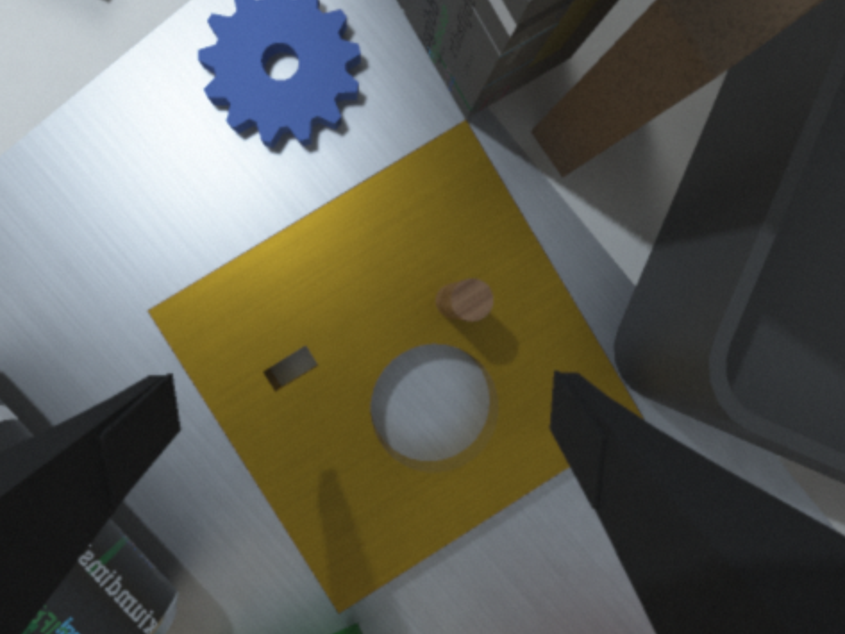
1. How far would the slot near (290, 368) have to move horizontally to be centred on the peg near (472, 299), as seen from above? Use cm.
6 cm
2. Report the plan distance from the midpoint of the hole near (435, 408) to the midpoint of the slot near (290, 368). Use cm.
5 cm
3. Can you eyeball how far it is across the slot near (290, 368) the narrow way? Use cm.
1 cm
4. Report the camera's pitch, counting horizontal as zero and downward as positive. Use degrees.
83°
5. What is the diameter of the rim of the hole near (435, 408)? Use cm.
5 cm
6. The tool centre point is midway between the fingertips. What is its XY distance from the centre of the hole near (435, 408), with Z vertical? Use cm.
3 cm
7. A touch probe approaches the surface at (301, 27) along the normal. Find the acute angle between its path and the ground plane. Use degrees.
90°
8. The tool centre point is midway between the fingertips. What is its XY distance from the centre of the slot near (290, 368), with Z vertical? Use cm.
3 cm
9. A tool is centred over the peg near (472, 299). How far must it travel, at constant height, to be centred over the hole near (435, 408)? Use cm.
4 cm
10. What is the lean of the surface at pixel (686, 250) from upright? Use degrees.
0°
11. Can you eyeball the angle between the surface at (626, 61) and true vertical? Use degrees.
0°
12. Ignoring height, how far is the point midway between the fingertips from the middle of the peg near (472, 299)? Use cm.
4 cm
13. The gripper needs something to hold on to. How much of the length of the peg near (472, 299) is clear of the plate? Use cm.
3 cm
